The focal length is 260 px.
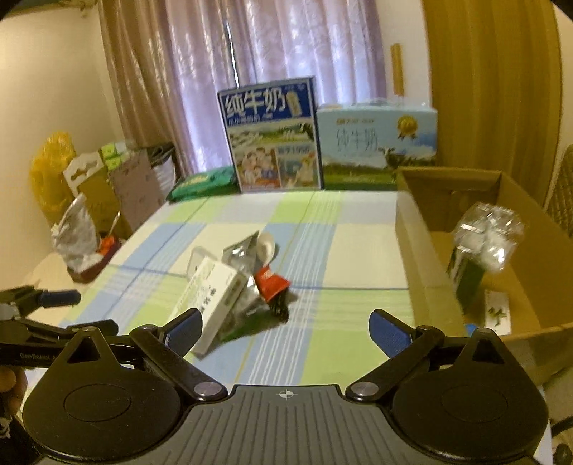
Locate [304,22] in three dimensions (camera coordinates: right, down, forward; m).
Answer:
(0.106, -1.221, 1.070)

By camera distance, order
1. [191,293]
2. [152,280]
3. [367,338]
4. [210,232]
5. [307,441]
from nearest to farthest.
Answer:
[307,441], [367,338], [191,293], [152,280], [210,232]

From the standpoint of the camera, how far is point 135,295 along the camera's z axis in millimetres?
439

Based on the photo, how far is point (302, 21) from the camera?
1.070m

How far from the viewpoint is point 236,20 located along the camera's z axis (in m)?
1.095

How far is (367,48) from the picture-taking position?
107.6 centimetres

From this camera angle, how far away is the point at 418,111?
1.552ft

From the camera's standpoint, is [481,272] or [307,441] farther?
[481,272]

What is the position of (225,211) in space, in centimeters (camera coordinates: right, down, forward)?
(-14.6, -8.6, 63.8)

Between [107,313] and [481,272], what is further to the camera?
[107,313]

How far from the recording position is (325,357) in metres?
0.302

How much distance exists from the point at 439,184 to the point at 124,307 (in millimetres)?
596

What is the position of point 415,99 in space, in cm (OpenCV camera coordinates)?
(42.4, -48.1, 70.5)

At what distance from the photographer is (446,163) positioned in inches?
25.44

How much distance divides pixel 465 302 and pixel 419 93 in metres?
0.676

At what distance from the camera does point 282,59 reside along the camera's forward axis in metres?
1.245

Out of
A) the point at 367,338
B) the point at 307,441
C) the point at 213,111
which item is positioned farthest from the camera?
the point at 213,111

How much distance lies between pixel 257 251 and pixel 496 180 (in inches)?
18.18

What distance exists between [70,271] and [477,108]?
1.666 m

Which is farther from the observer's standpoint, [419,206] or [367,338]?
[419,206]

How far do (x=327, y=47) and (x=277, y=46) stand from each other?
28.1 cm

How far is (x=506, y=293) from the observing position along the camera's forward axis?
276mm

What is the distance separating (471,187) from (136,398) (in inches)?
20.18
